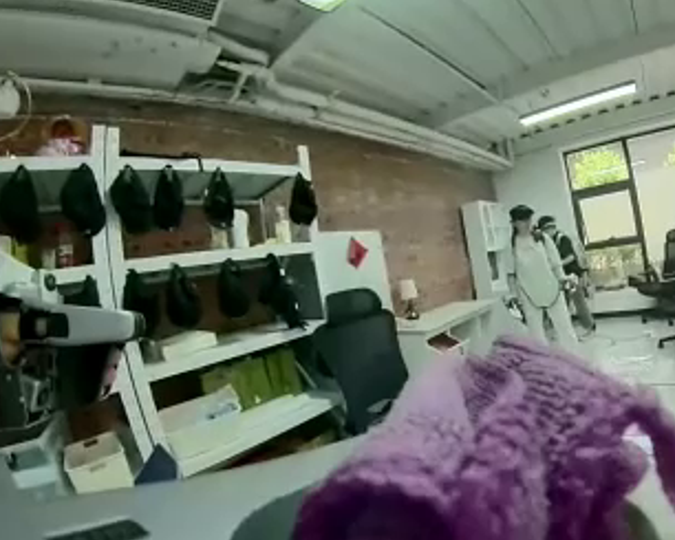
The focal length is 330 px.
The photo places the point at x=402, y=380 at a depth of 2.0 m.
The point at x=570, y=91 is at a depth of 3.0 m.
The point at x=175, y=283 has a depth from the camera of 1.5 m.
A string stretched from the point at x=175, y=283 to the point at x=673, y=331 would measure 4.5 m.
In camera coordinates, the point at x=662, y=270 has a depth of 3.2 m.
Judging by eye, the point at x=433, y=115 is 3.6 m from the camera.
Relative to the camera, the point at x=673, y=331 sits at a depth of 2.5 m.
